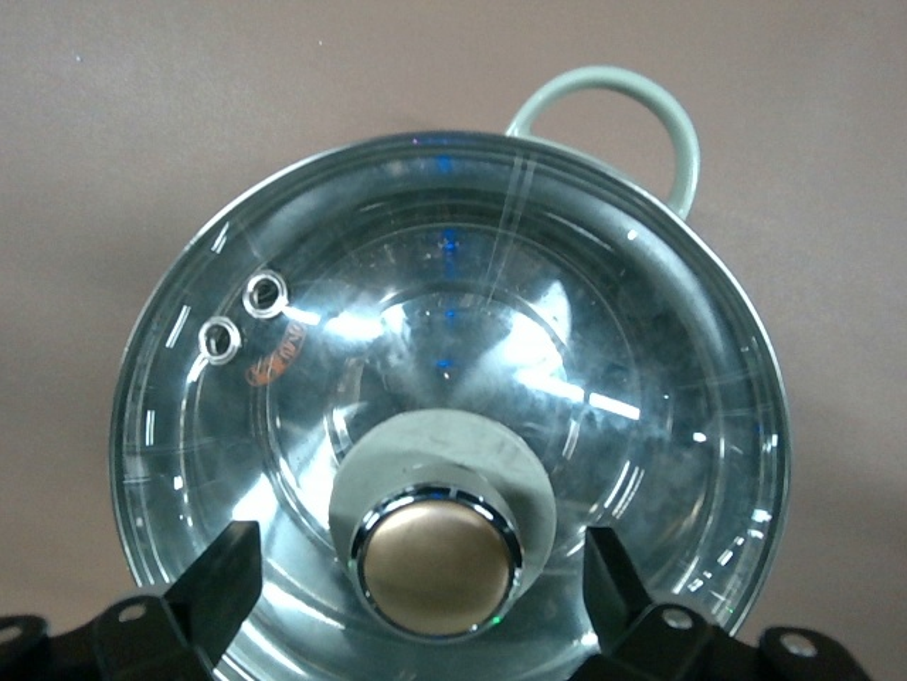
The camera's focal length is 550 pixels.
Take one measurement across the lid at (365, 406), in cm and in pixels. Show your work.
Actual size ~ 23.0 cm
Edge pixels: (115, 406), (784, 406)
Size in pixels = 784 - 115 = 669 px
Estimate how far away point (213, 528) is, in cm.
21.3
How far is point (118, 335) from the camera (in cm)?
32.3
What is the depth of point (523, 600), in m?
0.20
